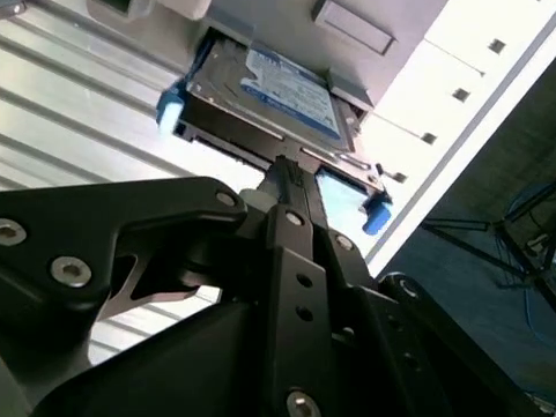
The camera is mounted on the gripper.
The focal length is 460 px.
Tell me which of pixel (510,214) and pixel (543,54) sits nearer to the lens.
Answer: Pixel (543,54).
Tell me which of pixel (539,230) and pixel (134,91) sits nearer to the lens.
Answer: Pixel (134,91).
Depth to pixel (108,29), please. Answer in cm.
Answer: ~32.4 centimeters.
How much distance separates the camera from pixel (460,255) in cm?
Answer: ~140.0 centimeters.
Give the depth of pixel (361,270) relative to the camera. Answer in cm.
Answer: ~12.2 centimeters.
